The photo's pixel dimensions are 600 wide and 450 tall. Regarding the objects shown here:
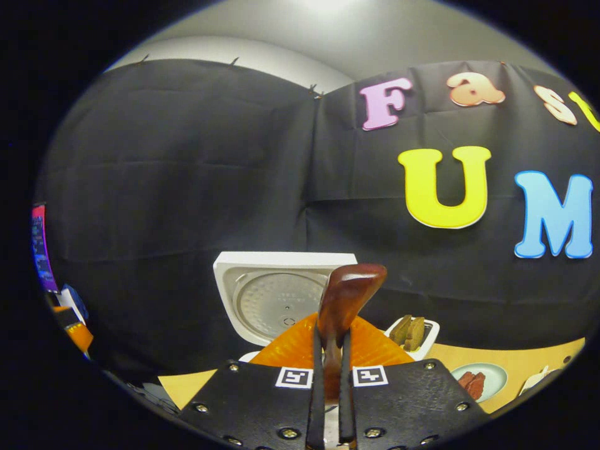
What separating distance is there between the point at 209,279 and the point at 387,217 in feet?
2.876

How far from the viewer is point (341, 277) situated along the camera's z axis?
8.3 cm

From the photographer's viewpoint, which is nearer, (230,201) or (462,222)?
(462,222)

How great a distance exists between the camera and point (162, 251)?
0.759 meters

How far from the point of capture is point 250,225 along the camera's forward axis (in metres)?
1.015

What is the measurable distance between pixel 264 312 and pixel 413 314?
1.846ft

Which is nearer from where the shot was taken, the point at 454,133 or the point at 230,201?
the point at 454,133

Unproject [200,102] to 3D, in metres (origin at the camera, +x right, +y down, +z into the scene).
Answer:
(-0.580, -0.747, 0.793)

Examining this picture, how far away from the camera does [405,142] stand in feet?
2.043

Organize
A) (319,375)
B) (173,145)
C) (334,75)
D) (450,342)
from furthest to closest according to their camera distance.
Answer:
(334,75)
(173,145)
(450,342)
(319,375)

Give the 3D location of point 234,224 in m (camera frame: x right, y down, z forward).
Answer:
(-0.331, -0.006, 0.970)

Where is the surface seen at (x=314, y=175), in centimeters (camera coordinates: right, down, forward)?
(6.8, -27.3, 96.1)

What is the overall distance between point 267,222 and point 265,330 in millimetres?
756

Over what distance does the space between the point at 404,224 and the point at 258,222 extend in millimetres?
702

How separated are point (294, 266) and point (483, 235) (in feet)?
1.859

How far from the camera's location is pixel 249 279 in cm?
29.3

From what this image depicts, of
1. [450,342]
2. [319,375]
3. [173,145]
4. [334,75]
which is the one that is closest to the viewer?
[319,375]

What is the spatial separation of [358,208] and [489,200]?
0.499 m

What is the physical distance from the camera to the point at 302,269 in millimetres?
289

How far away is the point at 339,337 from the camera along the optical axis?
95 mm

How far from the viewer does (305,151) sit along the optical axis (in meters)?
1.014

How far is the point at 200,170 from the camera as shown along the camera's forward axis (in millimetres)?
864

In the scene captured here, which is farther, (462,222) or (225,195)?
(225,195)
